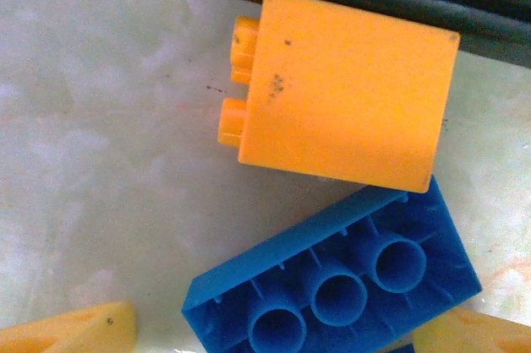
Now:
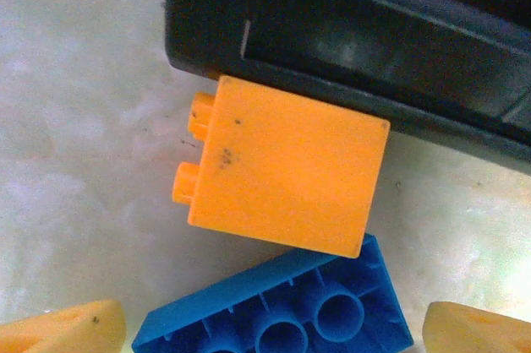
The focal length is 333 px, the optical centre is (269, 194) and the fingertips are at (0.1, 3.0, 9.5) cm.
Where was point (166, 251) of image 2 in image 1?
[202, 207]
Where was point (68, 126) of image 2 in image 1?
[87, 76]
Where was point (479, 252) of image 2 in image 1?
out of view
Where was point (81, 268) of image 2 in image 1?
[113, 229]
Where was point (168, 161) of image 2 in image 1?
[194, 110]
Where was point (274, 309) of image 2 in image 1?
[326, 263]
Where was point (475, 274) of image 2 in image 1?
out of view
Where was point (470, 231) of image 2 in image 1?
[527, 171]
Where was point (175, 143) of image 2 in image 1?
[200, 89]
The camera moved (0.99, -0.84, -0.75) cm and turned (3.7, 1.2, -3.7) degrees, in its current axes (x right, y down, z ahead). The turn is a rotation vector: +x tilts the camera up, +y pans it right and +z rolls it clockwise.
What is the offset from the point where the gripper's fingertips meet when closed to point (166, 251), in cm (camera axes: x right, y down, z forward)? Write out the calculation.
Match in image 1: (202, 207)
Lens distortion: small
Without the rotation = (202, 207) rotated by (-3.7, -1.2, 3.7) degrees = (193, 224)
Disparity in x = 193 - 166 = 27 px
Pixels from centre = 193 - 269 = -76 px
Depth = (focal length · move right - pixels from centre · move ahead) / disparity = (333 · 0.99 - (-76) · (-0.75)) / 27 = (329.67 - 57) / 27 = 272.67 / 27 = 10.1 cm
Right of the camera = (x - centre x) · depth / focal length = (166 - 269) · 10.1 / 333 = -3.1 cm
Down from the camera = (y - centre y) · depth / focal length = (251 - 194) · 10.1 / 333 = 1.7 cm
Offset = (right, down, depth) - fingertips = (-3.1, 1.7, 10.1) - (0.1, 3.0, 9.5) = (-3.2, -1.3, 0.6) cm
Between the fingers? maybe
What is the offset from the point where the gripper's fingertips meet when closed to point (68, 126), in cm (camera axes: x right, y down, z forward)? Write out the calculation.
Match in image 1: (87, 76)
Lens distortion: small
Without the rotation = (87, 76) rotated by (-3.7, -1.2, 3.7) degrees = (89, 87)
Disparity in y = 87 - 126 = -39 px
Pixels from centre = 87 - 194 = -107 px
Depth = (focal length · move down - pixels from centre · move ahead) / disparity = (333 · (-0.84) - (-107) · (-0.75)) / (-39) = (-279.72 - 80.25) / (-39) = -359.97 / (-39) = 9.2 cm
Right of the camera = (x - centre x) · depth / focal length = (68 - 269) · 9.2 / 333 = -5.6 cm
Down from the camera = (y - centre y) · depth / focal length = (126 - 194) · 9.2 / 333 = -1.9 cm
Offset = (right, down, depth) - fingertips = (-5.6, -1.9, 9.2) - (0.1, 3.0, 9.5) = (-5.7, -4.9, -0.3) cm
Between the fingers? no
